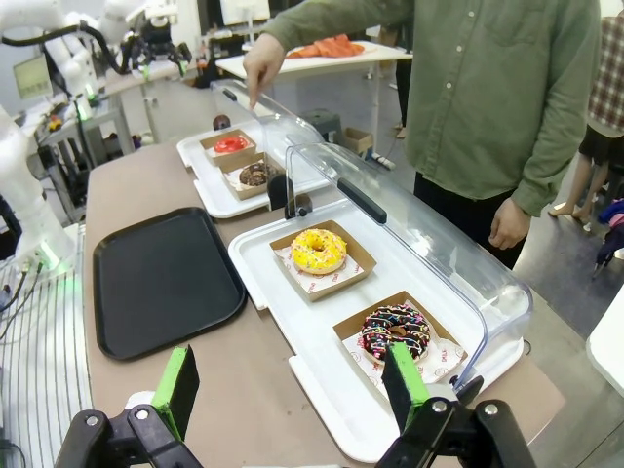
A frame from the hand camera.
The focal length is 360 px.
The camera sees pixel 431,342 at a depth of 0.44 m.
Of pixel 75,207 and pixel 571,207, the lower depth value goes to pixel 571,207.
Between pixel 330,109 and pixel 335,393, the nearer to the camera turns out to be pixel 335,393.
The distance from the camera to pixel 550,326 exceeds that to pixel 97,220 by 0.55 m.
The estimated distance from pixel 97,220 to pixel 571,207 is 2.36 m.
